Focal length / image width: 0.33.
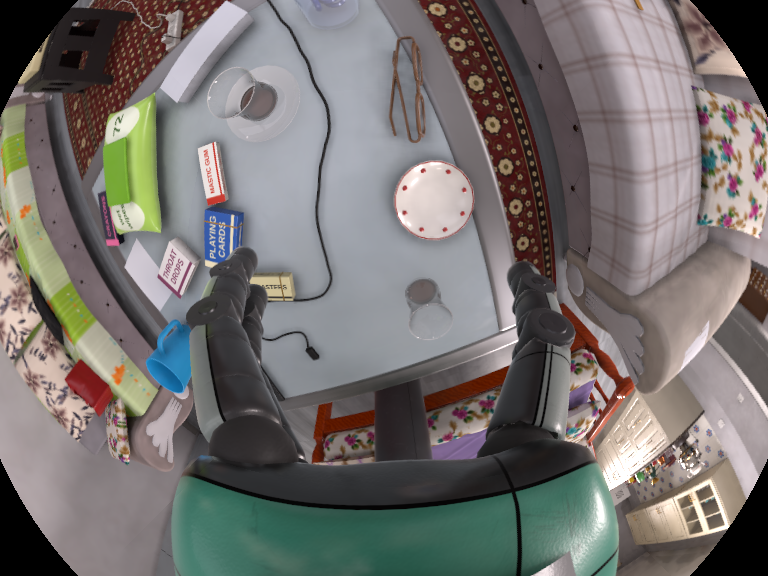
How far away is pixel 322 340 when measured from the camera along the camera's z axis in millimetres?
423

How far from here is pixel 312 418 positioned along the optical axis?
56.95 inches

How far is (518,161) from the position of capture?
2.386ft

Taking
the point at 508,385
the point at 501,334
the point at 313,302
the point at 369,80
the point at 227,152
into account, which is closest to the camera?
the point at 508,385

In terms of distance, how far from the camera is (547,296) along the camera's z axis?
0.092 m

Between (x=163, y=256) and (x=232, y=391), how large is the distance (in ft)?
1.532

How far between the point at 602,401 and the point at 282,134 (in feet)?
10.130

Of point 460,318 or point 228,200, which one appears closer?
point 228,200

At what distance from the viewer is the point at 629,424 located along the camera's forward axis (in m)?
1.559

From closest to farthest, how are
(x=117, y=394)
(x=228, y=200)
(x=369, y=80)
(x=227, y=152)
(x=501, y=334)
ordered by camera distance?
1. (x=369, y=80)
2. (x=227, y=152)
3. (x=228, y=200)
4. (x=501, y=334)
5. (x=117, y=394)

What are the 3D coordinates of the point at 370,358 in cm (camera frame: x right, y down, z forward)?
(-2.4, 12.8, 44.7)

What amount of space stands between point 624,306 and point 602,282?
11.9cm

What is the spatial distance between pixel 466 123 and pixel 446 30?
0.676m

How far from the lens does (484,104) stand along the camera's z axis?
24.89 inches

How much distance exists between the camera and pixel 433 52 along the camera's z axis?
0.210m

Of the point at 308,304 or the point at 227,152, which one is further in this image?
the point at 308,304

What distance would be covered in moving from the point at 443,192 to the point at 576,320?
3.447 feet

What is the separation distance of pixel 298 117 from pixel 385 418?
744mm

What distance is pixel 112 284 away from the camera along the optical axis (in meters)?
0.907

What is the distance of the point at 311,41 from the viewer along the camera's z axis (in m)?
0.196

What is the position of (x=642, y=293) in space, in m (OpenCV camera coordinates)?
(0.751, 0.016, 0.461)

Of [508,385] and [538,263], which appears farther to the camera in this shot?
[538,263]

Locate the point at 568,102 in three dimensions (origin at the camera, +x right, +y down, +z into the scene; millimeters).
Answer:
(502, -504, 425)
